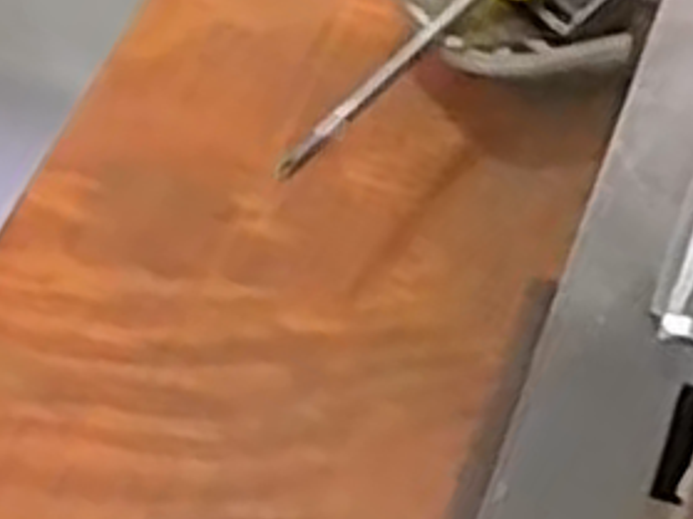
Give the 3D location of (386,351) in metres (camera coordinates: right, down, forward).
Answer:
(0.010, 0.024, 0.434)

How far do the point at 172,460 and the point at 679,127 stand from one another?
16.2 centimetres

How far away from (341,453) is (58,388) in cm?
7.9

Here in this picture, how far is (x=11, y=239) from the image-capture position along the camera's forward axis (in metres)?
0.469

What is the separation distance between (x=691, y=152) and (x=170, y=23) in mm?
223

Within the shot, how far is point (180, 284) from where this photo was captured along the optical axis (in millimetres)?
452

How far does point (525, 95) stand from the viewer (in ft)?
1.551

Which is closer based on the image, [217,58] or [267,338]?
[267,338]

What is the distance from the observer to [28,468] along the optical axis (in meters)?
0.430

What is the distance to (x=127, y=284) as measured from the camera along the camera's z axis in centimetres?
45.4

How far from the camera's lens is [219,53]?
48.8 cm

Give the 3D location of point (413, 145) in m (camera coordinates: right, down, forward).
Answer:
(0.019, -0.032, 0.470)

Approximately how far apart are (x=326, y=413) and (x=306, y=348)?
0.021m

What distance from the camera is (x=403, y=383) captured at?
1.401 ft

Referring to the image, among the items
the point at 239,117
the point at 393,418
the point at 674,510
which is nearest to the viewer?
the point at 674,510

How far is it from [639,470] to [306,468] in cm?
13.8

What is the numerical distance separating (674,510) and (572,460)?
2.1 centimetres

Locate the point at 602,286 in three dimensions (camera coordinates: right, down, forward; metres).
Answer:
(0.049, 0.005, 0.318)

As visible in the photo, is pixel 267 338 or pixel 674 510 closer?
pixel 674 510

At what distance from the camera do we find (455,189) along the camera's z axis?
0.460 metres

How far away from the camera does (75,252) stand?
463mm

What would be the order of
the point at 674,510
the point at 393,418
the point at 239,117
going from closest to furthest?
1. the point at 674,510
2. the point at 393,418
3. the point at 239,117
